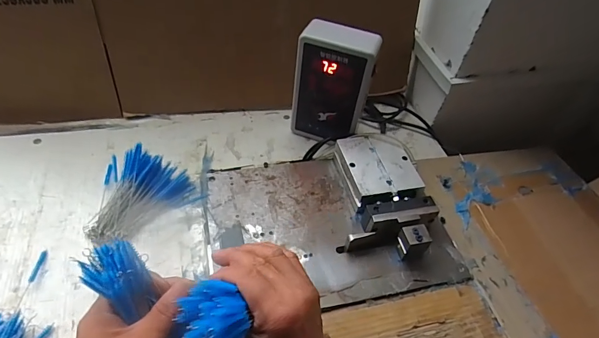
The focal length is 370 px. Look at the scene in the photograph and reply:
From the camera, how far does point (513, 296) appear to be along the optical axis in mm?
459

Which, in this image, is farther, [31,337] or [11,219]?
[11,219]

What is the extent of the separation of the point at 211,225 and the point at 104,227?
13.0 cm

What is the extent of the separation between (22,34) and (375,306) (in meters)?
0.627

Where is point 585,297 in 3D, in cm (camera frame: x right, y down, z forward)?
(37.5, 16.8, 48.0)

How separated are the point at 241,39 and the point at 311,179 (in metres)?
0.263

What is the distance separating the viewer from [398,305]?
1.416ft

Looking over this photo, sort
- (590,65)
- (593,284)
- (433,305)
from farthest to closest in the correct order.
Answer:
(590,65)
(593,284)
(433,305)

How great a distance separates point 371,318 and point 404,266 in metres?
0.083

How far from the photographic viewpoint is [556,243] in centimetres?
52.9

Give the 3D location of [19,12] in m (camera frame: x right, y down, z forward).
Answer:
(-0.404, -0.225, 0.530)

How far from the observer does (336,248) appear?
47.4 centimetres

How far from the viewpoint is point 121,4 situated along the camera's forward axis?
0.553 m

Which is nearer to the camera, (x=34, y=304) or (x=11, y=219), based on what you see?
(x=34, y=304)

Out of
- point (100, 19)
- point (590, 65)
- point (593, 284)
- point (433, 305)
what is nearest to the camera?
point (433, 305)

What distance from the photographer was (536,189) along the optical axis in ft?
1.961

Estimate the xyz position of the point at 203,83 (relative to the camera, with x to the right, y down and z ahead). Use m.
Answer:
(-0.168, -0.149, 0.640)

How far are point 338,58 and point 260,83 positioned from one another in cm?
18.1

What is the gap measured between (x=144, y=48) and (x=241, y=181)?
27.6cm

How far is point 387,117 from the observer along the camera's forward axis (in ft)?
2.197

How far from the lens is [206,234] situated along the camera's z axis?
47.6 cm

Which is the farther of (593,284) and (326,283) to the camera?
(593,284)

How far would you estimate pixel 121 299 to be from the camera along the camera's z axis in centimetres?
30.7
